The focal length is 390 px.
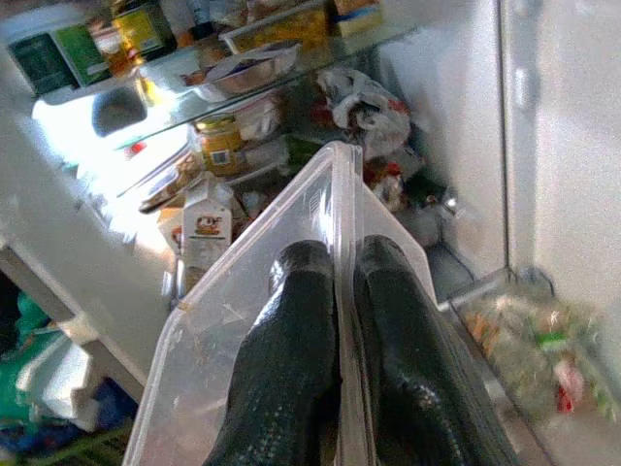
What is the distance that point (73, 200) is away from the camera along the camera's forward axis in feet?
1.51

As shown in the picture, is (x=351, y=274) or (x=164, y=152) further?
(x=164, y=152)

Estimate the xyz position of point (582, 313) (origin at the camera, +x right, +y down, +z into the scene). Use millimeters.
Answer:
(312, 98, 452)

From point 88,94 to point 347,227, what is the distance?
0.47 metres

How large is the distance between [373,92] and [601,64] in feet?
1.04

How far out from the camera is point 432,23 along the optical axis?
51.9 centimetres

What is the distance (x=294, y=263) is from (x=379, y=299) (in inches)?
0.81

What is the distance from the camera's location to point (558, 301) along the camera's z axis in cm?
47.9

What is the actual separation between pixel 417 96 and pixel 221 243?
1.227ft

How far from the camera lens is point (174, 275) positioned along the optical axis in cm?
61.6

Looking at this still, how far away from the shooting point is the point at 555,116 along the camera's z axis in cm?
38.2

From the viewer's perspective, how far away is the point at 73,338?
0.40m

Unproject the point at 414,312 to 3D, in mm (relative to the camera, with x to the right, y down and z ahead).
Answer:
(18, 14, 67)

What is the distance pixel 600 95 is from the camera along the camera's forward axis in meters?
0.33

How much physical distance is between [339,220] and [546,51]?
0.37 meters

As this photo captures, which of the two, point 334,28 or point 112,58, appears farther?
point 334,28

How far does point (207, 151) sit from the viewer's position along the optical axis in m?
0.58

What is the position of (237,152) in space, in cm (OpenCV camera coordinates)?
(-11.4, -11.5, 61.0)

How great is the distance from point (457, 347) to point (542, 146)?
1.388 ft

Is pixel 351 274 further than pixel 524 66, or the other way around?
pixel 524 66

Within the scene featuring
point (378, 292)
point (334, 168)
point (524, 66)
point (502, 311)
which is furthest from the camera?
point (502, 311)

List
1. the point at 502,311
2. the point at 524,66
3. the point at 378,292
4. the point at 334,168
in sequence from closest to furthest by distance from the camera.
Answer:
the point at 378,292
the point at 334,168
the point at 524,66
the point at 502,311

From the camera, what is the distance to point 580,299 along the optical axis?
0.44 metres
